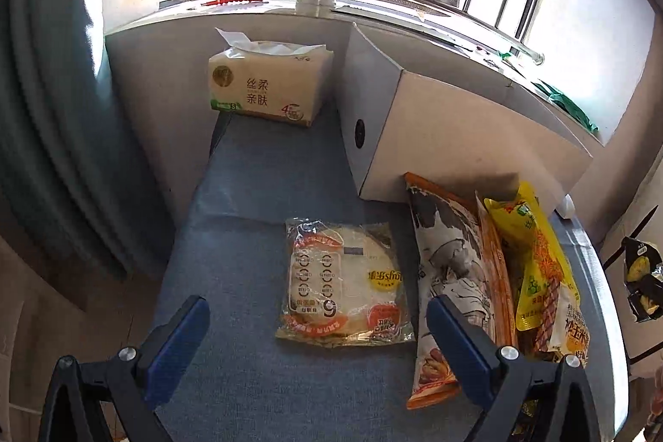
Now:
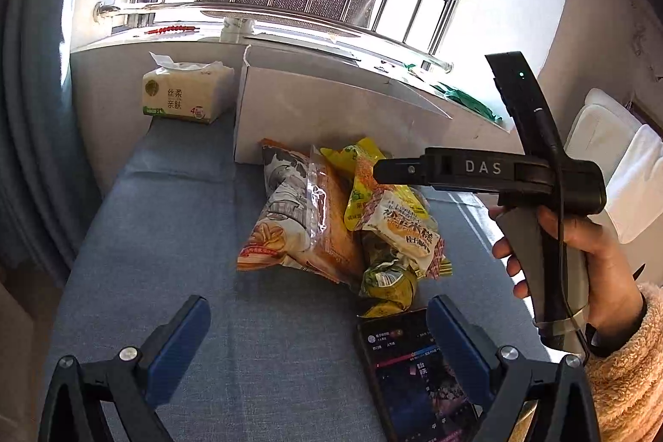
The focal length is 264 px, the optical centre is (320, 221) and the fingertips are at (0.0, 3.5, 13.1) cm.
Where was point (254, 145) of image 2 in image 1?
[394, 179]
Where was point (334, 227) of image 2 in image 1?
[512, 335]
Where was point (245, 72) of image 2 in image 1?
[390, 75]
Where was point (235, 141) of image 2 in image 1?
[354, 163]
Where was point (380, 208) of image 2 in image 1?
[561, 317]
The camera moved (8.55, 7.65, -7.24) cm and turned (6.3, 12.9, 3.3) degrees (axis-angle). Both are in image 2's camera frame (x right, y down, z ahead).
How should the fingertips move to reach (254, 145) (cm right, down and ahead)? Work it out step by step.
Match in image 1: (394, 179)
Lens distortion: small
With the camera's turn undone = (394, 179) rotated by (-6.3, -12.9, -3.3) degrees = (331, 207)
Shift in x = 331 - 254 = 77 px
Pixels from centre = 331 - 320 = 11 px
Depth = (focal length * move right - pixels from centre * move ahead) / shift = (264 * 8.55 - 11 * (-7.24)) / 77 = (2257.2 - (-79.64)) / 77 = 2336.84 / 77 = 30.3 cm
Right of the camera ~ -7.9 cm
Down from the camera ~ -9.2 cm
From the fingertips = (right, down, depth) - fingertips = (-7.9, -9.2, 30.3) - (0.0, 3.5, 13.1) = (-7.9, -12.7, 17.2) cm
Would the fingertips close on that exact spot? no
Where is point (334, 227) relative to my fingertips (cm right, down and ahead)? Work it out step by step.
Match in image 1: (512, 335)
Lens distortion: too large to triangulate
Depth by eye ~ 20.6 cm
Right of the camera = (x - centre x) * depth / focal length = (334 - 320) * 20.6 / 264 = 1.1 cm
Down from the camera = (y - centre y) * depth / focal length = (227 - 221) * 20.6 / 264 = 0.5 cm
From the fingertips = (right, down, depth) - fingertips = (1.1, 0.5, 20.6) - (0.0, 3.5, 13.1) = (1.1, -3.0, 7.5) cm
Would the fingertips close on that exact spot? no
